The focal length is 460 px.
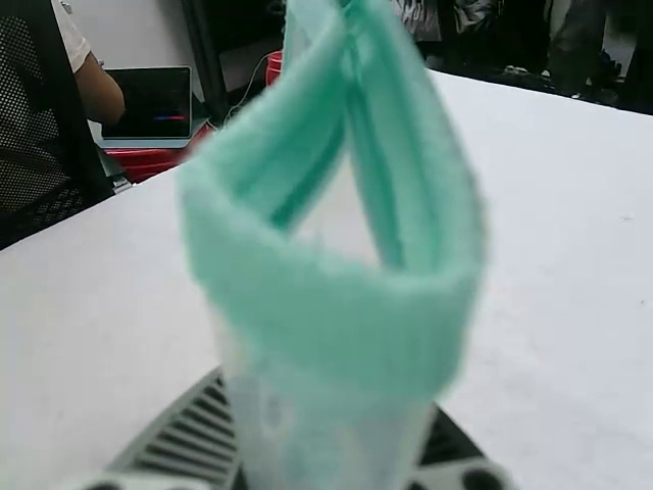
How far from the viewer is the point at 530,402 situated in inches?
10.03

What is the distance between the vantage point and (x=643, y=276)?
0.32 metres

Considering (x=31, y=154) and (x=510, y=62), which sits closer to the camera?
(x=31, y=154)

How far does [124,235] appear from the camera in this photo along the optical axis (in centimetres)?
37.6

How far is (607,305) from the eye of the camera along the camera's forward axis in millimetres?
306

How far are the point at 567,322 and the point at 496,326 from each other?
46mm

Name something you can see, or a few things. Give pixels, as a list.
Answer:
- laptop (151, 101)
- pouch (327, 315)

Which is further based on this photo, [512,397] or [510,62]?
[510,62]

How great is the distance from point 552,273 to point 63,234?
1.274 feet

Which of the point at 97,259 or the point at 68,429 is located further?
the point at 97,259

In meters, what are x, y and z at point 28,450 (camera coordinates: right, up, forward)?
(-0.160, -0.109, 0.246)

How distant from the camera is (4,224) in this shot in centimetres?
53.9

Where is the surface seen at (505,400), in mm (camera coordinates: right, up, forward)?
(99, -85, 256)

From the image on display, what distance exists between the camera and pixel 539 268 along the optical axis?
13.12 inches

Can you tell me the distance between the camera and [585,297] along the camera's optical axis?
0.31 meters

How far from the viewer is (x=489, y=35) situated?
1592 millimetres

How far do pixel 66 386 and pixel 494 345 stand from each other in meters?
0.26

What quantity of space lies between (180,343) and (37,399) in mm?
85
